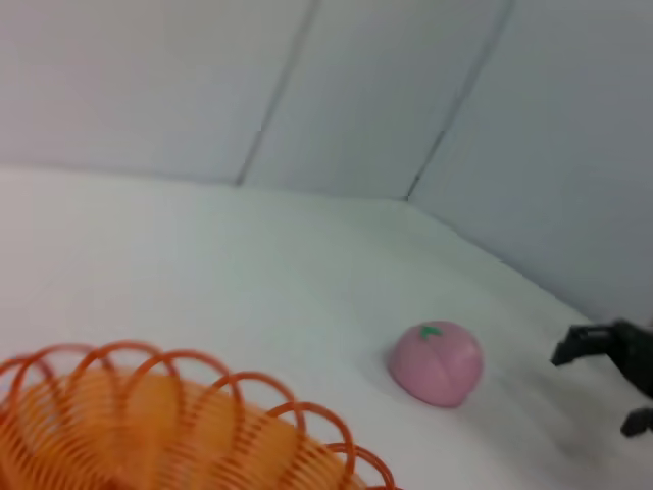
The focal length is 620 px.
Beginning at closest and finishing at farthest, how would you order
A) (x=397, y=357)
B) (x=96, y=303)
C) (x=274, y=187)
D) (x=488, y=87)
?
(x=96, y=303) < (x=397, y=357) < (x=274, y=187) < (x=488, y=87)

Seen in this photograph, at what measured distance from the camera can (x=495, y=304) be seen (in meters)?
0.673

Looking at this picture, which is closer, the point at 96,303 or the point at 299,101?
the point at 96,303

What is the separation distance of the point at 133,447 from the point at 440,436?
0.202 metres

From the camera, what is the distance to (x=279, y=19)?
1.798 ft

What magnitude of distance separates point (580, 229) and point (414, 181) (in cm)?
23.5

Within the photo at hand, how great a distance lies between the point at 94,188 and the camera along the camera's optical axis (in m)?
0.471

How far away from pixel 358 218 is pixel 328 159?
78 mm

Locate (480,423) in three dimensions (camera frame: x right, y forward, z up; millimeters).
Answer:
(108, 421, -118)

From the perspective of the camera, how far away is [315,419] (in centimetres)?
33.8

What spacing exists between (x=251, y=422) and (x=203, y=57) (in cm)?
33.6

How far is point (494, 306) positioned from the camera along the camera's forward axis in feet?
2.188

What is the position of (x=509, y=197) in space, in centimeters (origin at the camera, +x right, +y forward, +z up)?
(25.9, 85.2, 6.9)

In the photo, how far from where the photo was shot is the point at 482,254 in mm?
848

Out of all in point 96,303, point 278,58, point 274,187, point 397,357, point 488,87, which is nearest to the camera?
point 96,303

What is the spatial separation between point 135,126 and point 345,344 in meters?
0.244

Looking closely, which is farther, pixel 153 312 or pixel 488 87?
pixel 488 87

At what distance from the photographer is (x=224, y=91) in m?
0.549

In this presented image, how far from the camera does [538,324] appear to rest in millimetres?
684

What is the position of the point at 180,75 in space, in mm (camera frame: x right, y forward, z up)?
(-113, 505, 140)

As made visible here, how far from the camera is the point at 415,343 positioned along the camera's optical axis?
0.407 meters

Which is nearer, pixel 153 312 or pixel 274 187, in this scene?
pixel 153 312

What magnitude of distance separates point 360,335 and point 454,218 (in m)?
0.481
